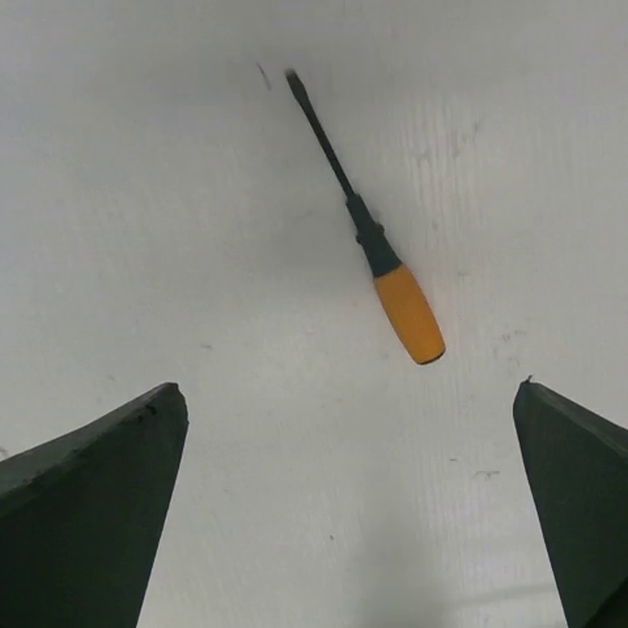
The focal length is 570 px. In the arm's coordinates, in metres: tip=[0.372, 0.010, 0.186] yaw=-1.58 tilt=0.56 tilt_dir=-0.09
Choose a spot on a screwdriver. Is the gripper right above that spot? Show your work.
Screwdriver: at (366, 225)
Where the gripper would land: (339, 254)
Gap right in the image ≈ 0.015 m
Gap up in the image ≈ 0.017 m
Image right, in the arm's axes = (cos(yaw), sin(yaw)) = (cos(-1.58), sin(-1.58)) = (-0.009, -1.000)
Image up, in the arm's axes = (-sin(yaw), cos(yaw)) = (1.000, -0.009)
Move = gap right × image right + gap up × image up = 0.015 × (-0.009, -1.000) + 0.017 × (1.000, -0.009) = (0.017, -0.015) m
Target = tip + move = (0.372, 0.010) + (0.017, -0.015) = (0.389, -0.005) m
Distance to move = √(0.017² + (-0.015)²) = 0.023 m
Lined up (within 0.02 m)? 0.023 ≥ 0.02, so no
